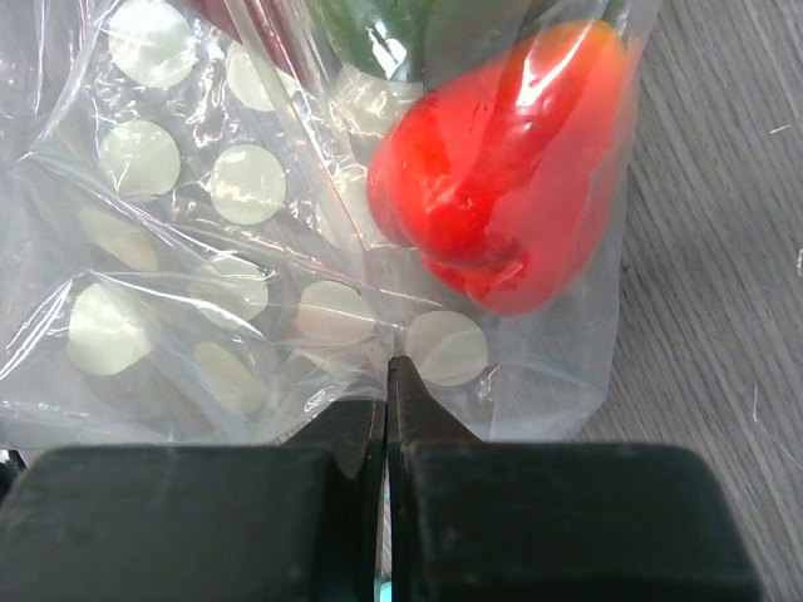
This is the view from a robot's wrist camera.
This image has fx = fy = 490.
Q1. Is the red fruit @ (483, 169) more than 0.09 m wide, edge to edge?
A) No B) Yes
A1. A

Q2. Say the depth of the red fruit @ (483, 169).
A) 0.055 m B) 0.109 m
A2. B

